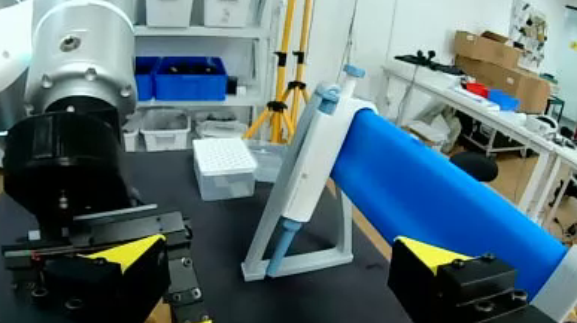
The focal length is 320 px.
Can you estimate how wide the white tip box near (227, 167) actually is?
4.4 in
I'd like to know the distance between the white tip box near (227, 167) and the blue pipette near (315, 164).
12.6 in
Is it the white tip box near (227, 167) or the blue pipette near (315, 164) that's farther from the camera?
The white tip box
